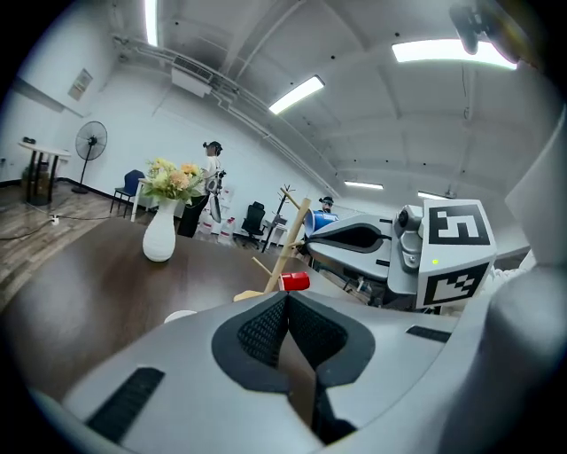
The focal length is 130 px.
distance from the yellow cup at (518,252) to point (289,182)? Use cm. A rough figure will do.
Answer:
not in view
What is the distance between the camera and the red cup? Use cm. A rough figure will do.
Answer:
31
